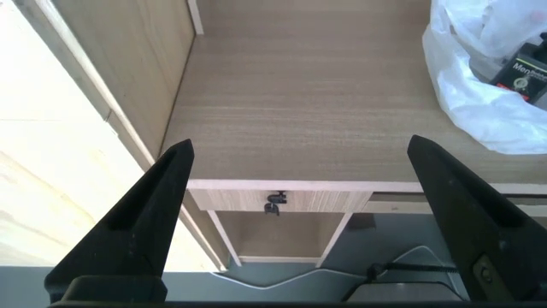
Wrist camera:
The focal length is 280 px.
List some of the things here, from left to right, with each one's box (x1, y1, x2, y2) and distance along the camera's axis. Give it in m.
- white plastic bag: [422, 0, 547, 154]; 0.499 m
- black bottle: [491, 33, 547, 104]; 0.378 m

